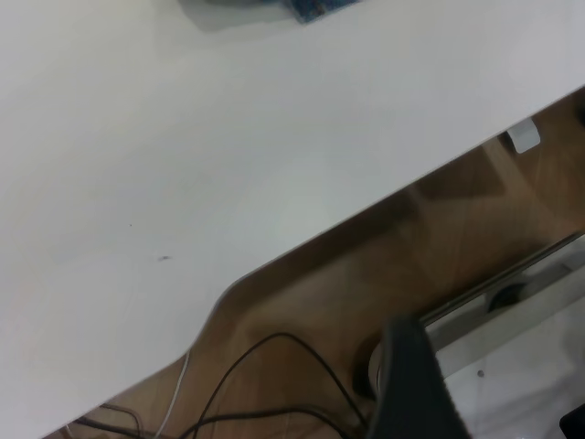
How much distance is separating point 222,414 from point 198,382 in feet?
0.287

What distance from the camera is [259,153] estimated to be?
39.5 cm

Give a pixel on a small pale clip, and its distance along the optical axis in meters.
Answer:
[524,137], 1.347 meters

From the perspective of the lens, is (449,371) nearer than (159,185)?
No

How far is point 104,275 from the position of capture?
374 mm

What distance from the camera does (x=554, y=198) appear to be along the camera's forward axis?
1360mm

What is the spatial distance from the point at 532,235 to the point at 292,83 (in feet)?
3.596

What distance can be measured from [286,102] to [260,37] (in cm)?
5.3

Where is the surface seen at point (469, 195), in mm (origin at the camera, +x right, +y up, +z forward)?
(411, 74, 1356)

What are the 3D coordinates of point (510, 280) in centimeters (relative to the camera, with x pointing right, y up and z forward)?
(37.3, -9.6, 99.4)

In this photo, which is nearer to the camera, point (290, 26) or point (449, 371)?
point (290, 26)

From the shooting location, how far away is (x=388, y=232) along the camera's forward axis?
4.371 feet

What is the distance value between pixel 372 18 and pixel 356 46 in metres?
0.025

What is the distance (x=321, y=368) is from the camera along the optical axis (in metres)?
1.270

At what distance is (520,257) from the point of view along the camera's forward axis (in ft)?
4.358

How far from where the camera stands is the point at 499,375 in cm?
77.6

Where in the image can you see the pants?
(311,7)

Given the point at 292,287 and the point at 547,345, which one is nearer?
the point at 547,345

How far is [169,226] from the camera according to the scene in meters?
0.382
